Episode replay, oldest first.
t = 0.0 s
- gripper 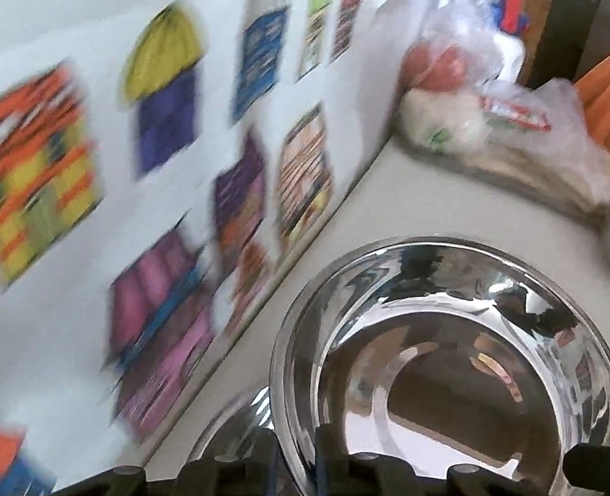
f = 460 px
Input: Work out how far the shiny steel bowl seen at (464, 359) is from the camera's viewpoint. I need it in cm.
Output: approx. 19.9 cm
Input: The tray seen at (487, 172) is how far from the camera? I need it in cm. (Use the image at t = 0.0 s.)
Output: approx. 46.4 cm
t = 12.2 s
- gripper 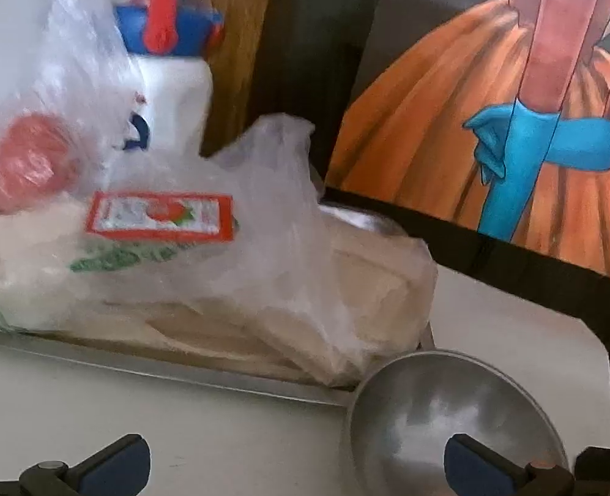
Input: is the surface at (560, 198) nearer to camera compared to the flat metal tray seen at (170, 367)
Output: no
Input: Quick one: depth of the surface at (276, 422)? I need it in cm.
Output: approx. 23.8 cm
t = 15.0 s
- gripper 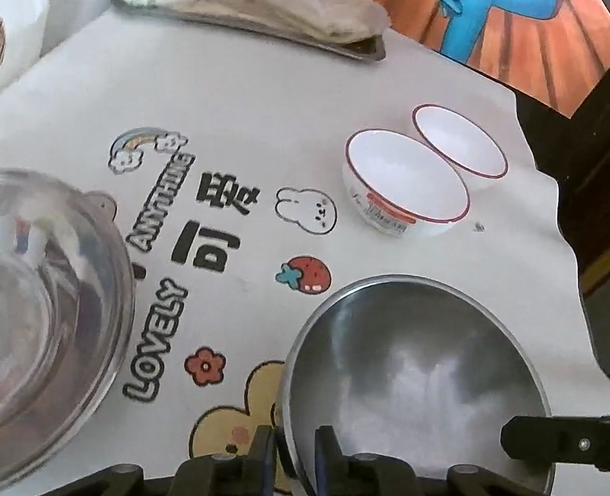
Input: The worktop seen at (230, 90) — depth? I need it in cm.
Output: approx. 36.4 cm
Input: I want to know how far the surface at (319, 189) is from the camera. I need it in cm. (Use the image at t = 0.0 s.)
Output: approx. 31.9 cm
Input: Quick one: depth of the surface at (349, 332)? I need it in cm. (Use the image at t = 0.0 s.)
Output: approx. 19.4 cm
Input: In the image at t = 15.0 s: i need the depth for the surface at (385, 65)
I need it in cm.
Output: approx. 49.2 cm
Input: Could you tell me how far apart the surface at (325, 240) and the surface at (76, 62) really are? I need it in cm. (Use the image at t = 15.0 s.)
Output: approx. 27.0 cm
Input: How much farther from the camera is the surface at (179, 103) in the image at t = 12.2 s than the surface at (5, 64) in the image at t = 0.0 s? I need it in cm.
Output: 20.6 cm
